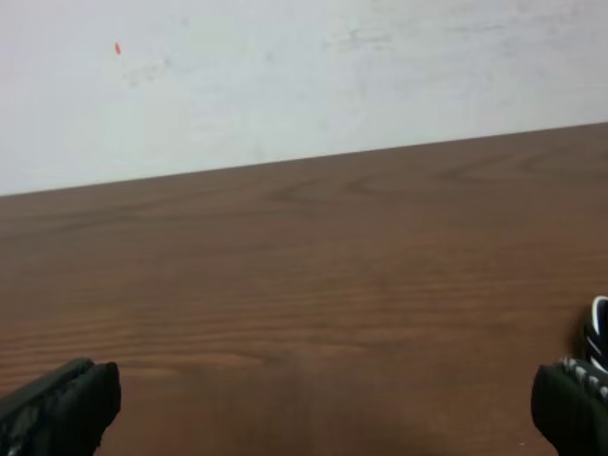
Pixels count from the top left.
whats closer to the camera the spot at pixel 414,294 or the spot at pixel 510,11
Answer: spot at pixel 414,294
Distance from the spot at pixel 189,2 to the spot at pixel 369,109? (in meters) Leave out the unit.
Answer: 0.245
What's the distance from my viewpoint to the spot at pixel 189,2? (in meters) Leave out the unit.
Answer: 0.520
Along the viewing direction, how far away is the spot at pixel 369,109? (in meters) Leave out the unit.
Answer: 0.582
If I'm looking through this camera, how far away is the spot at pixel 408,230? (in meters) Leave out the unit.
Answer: 0.439
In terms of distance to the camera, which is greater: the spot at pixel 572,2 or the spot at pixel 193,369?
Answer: spot at pixel 572,2
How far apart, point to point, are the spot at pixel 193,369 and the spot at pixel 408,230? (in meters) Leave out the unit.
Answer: 0.233
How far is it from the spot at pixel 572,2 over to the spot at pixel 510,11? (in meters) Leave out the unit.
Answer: 0.075
